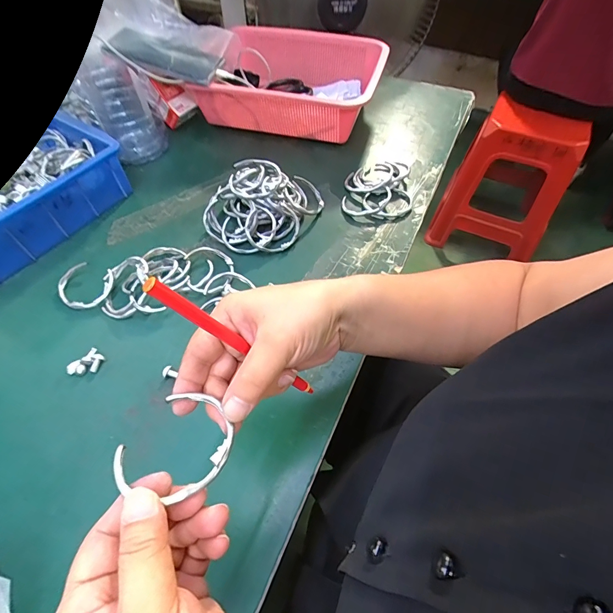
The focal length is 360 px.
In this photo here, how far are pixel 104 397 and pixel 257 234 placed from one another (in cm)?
24.4

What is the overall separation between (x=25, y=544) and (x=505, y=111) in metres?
1.392

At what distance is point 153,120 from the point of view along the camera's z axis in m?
0.539

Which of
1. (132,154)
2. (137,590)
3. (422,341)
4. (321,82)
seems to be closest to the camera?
(137,590)

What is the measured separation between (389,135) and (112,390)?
1.756ft

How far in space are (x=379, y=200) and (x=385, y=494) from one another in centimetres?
38.8

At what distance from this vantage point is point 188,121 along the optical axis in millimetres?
602

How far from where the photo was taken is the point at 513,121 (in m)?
1.064

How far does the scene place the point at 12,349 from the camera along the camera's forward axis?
371 mm

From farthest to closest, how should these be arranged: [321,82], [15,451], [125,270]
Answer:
1. [321,82]
2. [125,270]
3. [15,451]

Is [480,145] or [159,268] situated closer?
[159,268]

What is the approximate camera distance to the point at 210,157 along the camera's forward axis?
554 mm

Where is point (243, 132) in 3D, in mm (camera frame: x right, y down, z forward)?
(-102, -281, 575)

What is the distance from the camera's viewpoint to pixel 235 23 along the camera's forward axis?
61.6 centimetres

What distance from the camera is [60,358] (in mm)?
362

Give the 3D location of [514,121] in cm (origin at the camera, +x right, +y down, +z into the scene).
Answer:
(62.6, -55.6, 106.8)

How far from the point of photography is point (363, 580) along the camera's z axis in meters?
0.176

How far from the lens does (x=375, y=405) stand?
478mm

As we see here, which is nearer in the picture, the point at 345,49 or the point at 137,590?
the point at 137,590

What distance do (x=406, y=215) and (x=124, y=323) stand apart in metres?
0.367

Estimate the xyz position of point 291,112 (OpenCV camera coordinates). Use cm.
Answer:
(-2.2, -28.2, 51.9)

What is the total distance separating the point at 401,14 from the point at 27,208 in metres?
0.824

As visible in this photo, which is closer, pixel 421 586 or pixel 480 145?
pixel 421 586
